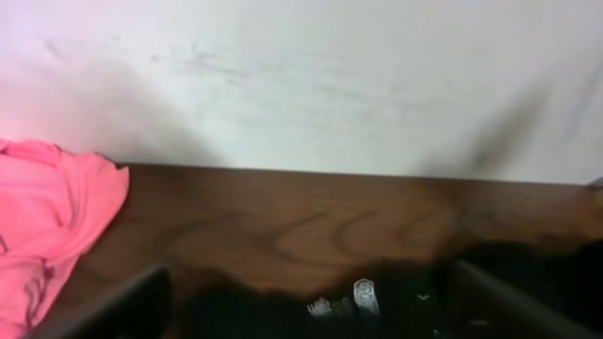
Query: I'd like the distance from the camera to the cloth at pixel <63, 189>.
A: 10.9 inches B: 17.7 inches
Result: A
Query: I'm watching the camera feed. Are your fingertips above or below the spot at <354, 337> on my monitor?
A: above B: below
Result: A
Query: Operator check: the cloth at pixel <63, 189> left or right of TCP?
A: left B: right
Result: A
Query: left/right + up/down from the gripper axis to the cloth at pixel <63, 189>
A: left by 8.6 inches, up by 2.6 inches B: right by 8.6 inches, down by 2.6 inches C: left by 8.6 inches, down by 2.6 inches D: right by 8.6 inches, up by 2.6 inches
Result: C
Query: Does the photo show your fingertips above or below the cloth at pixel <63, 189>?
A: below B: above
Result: A
